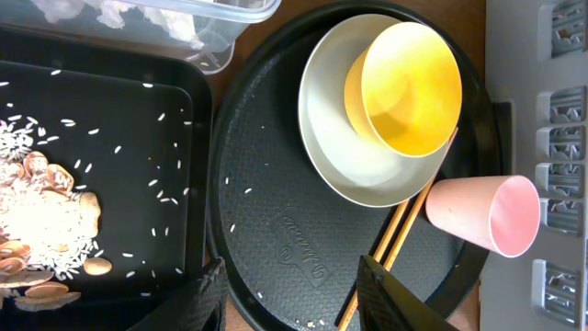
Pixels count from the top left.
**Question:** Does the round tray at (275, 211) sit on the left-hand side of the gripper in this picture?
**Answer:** yep

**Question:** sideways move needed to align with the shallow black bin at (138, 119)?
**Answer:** left by 0.119 meters

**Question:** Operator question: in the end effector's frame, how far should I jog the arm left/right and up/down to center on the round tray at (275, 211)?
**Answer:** left by 0.017 meters, down by 0.086 meters

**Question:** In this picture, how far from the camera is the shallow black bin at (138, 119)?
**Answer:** 0.227 meters

